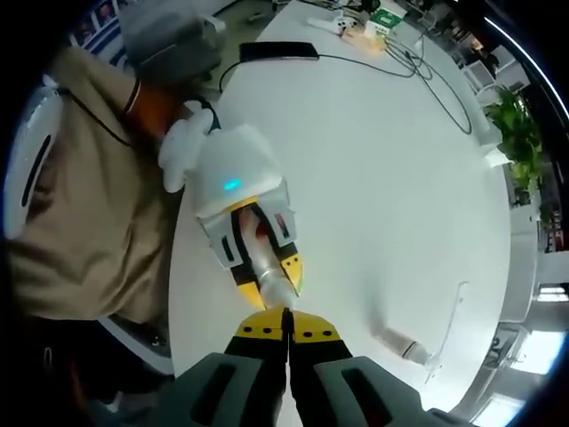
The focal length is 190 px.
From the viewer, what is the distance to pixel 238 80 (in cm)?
25.4

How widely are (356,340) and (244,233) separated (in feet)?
0.759

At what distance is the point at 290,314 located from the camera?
96 mm

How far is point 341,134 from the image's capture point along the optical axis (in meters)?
0.270

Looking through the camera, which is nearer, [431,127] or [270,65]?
[270,65]

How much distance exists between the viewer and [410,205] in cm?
27.8

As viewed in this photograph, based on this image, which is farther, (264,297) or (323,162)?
(323,162)

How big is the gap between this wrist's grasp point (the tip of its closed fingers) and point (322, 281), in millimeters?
116

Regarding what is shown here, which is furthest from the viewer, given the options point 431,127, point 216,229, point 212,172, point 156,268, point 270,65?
point 431,127

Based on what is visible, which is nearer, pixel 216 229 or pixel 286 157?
pixel 216 229

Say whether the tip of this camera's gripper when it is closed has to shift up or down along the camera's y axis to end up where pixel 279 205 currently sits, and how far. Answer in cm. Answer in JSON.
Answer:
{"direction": "up", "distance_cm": 6.9}

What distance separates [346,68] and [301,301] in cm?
45.6

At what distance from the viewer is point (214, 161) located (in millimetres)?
105

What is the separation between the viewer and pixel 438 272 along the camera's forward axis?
27.7cm

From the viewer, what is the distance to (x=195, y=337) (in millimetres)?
199

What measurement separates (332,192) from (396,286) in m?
0.183

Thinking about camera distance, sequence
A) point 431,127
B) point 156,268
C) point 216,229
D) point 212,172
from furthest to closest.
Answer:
point 431,127, point 156,268, point 216,229, point 212,172

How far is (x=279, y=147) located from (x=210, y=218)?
0.462 ft

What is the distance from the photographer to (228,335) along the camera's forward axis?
0.683 ft

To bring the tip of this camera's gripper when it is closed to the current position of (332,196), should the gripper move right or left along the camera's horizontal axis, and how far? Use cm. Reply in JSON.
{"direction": "right", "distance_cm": 4.5}

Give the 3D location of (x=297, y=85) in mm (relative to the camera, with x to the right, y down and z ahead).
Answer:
(9, -233, 271)

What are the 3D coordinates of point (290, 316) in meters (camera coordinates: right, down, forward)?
(-0.001, 0.053, 0.094)

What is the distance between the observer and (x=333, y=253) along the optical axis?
0.800ft

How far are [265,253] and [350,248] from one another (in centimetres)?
11.5

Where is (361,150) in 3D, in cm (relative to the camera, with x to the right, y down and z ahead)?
(11.0, -10.9, 27.3)

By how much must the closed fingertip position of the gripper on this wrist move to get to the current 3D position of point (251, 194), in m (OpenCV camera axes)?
(-0.037, -0.071, -0.011)

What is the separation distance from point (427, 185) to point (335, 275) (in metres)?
0.254
